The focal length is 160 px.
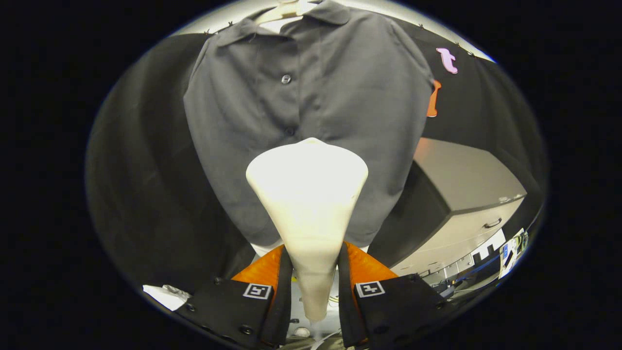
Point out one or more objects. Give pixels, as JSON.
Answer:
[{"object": "dark grey polo shirt", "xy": [311, 96]}, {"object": "pale hanger", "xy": [287, 10]}, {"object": "grey cabinet", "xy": [467, 194]}, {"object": "cream garment steamer", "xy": [309, 194]}]

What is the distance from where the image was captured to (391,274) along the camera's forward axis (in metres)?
0.071

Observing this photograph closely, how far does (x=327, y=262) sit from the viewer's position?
3.92 inches

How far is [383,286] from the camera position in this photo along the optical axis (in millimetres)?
56
